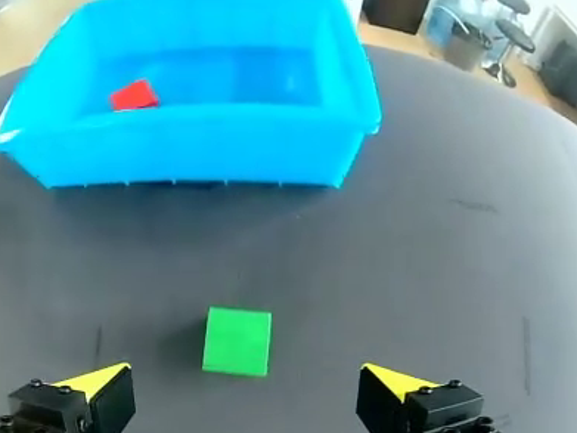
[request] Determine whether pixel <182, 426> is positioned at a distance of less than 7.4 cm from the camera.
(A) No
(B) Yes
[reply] A
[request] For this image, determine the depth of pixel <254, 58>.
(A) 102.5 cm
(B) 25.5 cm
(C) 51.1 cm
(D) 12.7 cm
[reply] B
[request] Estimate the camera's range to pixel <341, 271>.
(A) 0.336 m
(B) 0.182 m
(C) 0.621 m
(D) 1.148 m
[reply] B
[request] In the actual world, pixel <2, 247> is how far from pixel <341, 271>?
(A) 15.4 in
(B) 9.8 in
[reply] B
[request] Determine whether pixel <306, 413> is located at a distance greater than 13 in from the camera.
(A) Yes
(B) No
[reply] B
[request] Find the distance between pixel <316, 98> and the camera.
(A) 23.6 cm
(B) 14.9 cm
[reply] A
